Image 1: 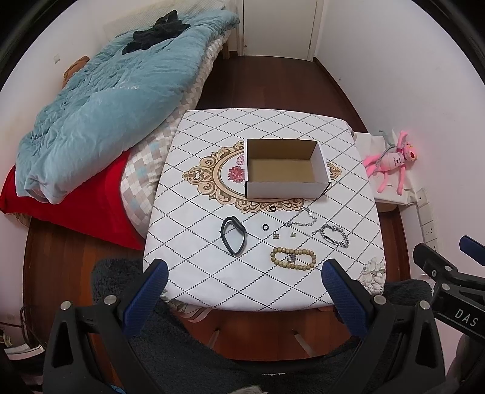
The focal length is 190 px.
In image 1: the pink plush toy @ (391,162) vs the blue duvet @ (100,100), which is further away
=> the pink plush toy
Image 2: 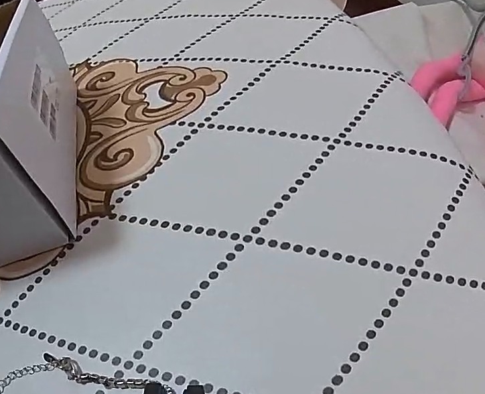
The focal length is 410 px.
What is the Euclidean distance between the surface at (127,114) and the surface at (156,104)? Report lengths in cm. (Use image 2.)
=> roughly 1.6 cm
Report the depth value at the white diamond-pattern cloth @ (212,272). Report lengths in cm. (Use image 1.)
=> roughly 35.0 cm
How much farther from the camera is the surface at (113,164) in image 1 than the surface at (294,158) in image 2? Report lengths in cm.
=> 21.0 cm
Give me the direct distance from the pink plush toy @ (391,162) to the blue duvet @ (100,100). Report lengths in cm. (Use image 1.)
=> roughly 120.7 cm
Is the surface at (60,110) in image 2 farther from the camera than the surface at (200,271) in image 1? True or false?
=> false
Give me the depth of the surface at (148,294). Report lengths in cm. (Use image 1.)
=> roughly 8.0 cm
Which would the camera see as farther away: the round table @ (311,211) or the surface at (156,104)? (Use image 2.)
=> the surface at (156,104)
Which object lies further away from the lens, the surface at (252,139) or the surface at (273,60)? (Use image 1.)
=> the surface at (273,60)
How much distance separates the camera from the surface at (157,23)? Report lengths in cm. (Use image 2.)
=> roughly 27.0 cm
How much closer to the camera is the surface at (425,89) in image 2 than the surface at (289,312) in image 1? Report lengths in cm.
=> 13.8 cm
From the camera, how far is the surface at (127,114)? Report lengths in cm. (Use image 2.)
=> roughly 20.9 cm
